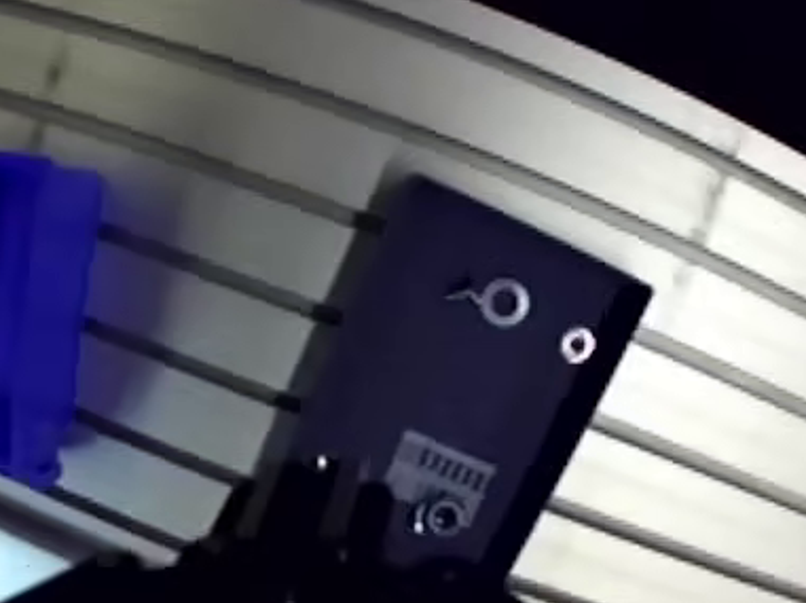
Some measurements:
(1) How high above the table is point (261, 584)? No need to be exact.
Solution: About 28 centimetres
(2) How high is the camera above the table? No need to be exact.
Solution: About 40 centimetres
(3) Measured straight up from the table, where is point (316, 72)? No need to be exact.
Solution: About 0 centimetres
